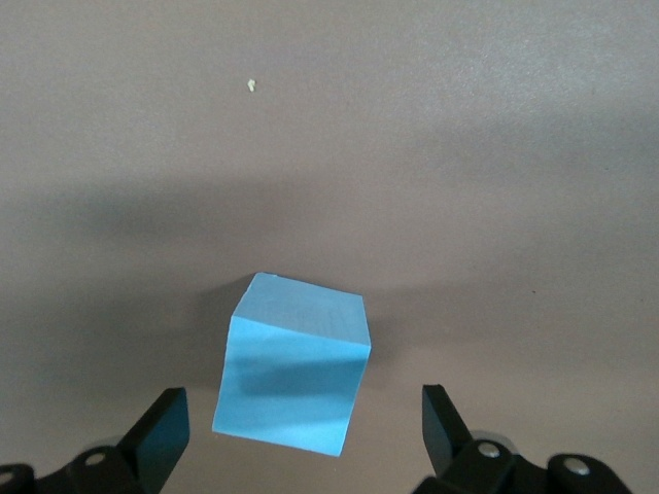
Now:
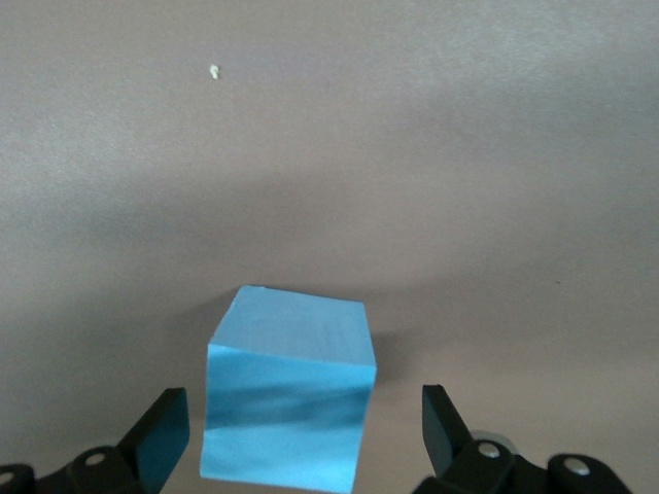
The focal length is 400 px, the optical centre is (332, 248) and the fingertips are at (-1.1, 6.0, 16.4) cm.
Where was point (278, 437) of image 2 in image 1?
[283, 401]
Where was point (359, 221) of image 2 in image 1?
[365, 224]
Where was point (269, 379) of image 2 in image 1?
[280, 350]
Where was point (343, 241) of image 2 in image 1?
[349, 240]
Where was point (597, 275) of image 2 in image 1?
[569, 288]
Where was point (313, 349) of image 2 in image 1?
[319, 328]
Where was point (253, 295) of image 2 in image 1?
[267, 281]
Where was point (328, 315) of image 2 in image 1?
[332, 303]
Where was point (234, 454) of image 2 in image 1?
[244, 413]
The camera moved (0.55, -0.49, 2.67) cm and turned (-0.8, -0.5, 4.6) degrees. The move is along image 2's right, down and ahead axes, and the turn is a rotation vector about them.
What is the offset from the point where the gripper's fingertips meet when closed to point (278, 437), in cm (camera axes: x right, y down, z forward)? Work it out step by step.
Same point in image 1: (283, 401)
Lens distortion: small
Without the rotation = (283, 401) rotated by (0.8, 0.5, -4.6) degrees = (299, 398)
Parallax in y = 398 - 437 = -39 px
Pixels from centre = 398 - 248 = 150 px
Depth = (focal length * move down - pixels from centre * move ahead) / parallax = (400 * (-0.49) - 150 * 2.67) / (-39) = (-196 - 400.5) / (-39) = -596.5 / (-39) = 15.3 cm
Right of the camera = (x - centre x) * depth / focal length = (278 - 332) * 15.3 / 400 = -2.1 cm
Down from the camera = (y - centre y) * depth / focal length = (437 - 248) * 15.3 / 400 = 7.2 cm
Offset = (right, down, depth) - fingertips = (-2.1, 7.2, 15.3) - (-1.1, 6.0, 16.4) = (-1.0, 1.2, -1.1) cm
Between the fingers? maybe
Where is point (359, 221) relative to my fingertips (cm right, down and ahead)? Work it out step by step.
Same point in image 1: (365, 224)
Lens distortion: small
Without the rotation = (365, 224) rotated by (0.8, 0.5, -4.6) degrees = (366, 216)
Parallax in x = 366 - 359 = 7 px, too small to triangulate
Depth by eye: about 18.8 cm
Right of the camera = (x - centre x) * depth / focal length = (359 - 332) * 18.8 / 400 = 1.3 cm
Down from the camera = (y - centre y) * depth / focal length = (221 - 248) * 18.8 / 400 = -1.3 cm
Offset = (right, down, depth) - fingertips = (1.3, -1.3, 18.8) - (-1.1, 6.0, 16.4) = (2.4, -7.3, 2.4) cm
Between the fingers? no
